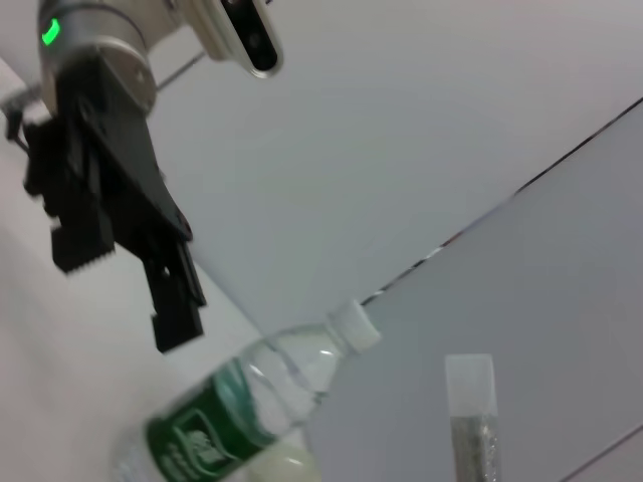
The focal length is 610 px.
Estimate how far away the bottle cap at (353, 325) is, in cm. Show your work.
Actual size ≈ 3.0 cm
Edges: (340, 306), (368, 347)
Apparent size = sqrt((368 - 340)^2 + (347 - 306)^2) = 50 px
Depth = focal length * actual size / apparent size = 610 * 3.0 / 50 = 36.6 cm
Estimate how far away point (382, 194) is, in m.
0.820
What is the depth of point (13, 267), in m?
0.419
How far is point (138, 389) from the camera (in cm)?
46.1
